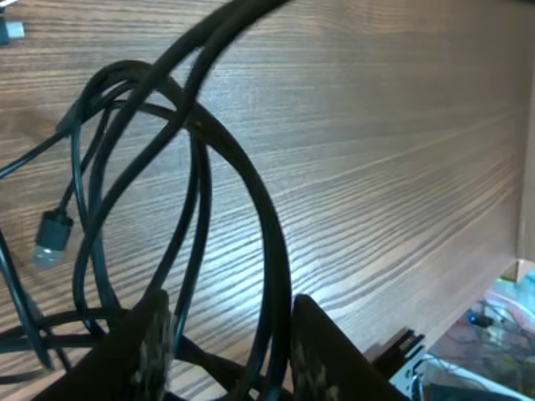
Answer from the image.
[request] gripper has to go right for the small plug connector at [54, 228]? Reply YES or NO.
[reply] NO
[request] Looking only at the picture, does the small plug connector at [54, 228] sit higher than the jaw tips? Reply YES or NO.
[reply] YES
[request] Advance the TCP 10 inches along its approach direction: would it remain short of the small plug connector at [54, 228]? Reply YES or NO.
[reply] NO
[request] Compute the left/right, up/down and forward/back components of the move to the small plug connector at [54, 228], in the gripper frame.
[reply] 3.6 inches left; 2.2 inches down; 4.4 inches forward
